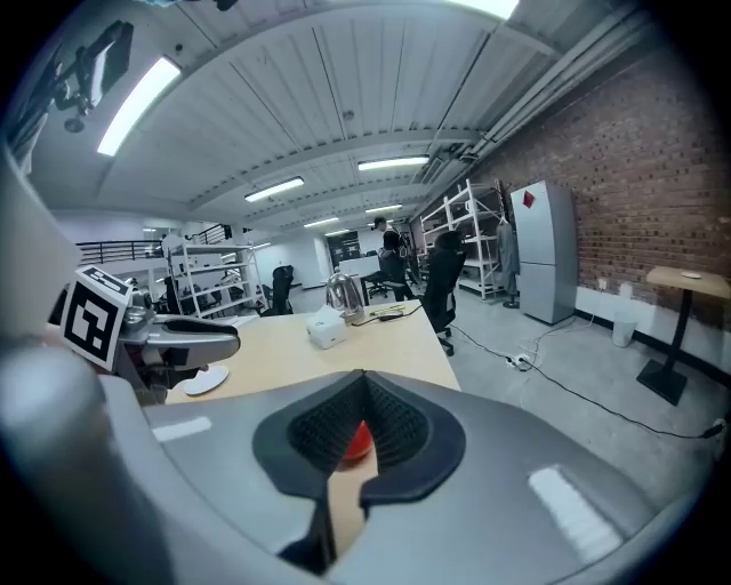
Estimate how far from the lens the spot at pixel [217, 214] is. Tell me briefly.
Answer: Roughly 3.26 m.
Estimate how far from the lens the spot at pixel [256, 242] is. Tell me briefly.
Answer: Roughly 4.96 m.
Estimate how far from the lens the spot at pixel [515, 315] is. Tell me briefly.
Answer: Roughly 1.81 m.
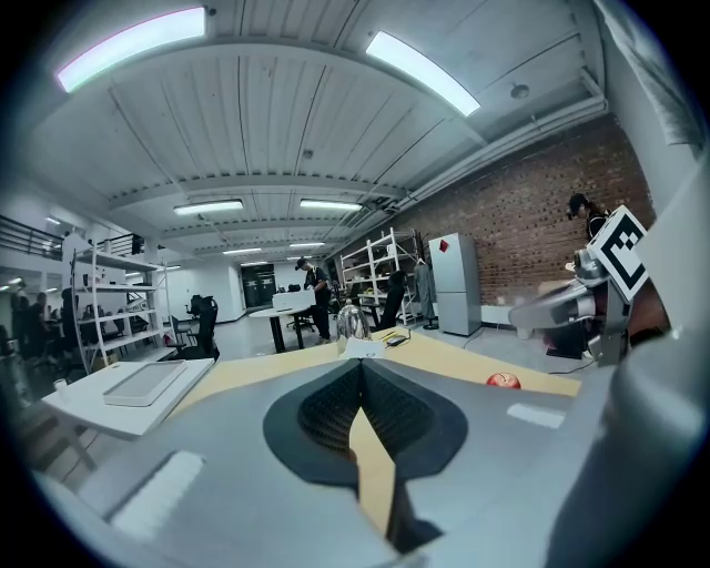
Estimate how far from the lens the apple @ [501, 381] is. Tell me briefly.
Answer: Roughly 0.25 m.
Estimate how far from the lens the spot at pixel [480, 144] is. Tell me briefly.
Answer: Roughly 1.64 m.
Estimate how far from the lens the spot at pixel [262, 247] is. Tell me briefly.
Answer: Roughly 4.72 m.
